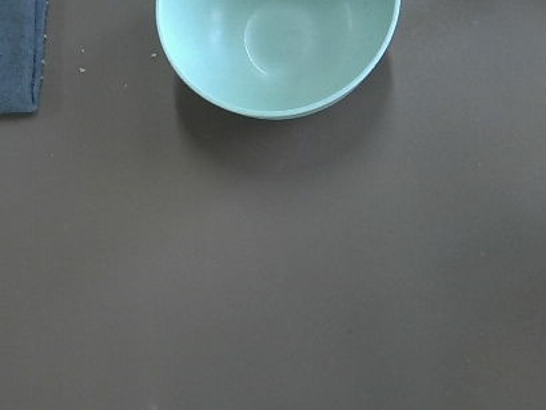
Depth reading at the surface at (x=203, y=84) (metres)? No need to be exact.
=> 0.34 metres
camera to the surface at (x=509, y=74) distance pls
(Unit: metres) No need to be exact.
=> 0.36 metres
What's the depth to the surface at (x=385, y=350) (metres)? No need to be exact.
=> 0.35 metres
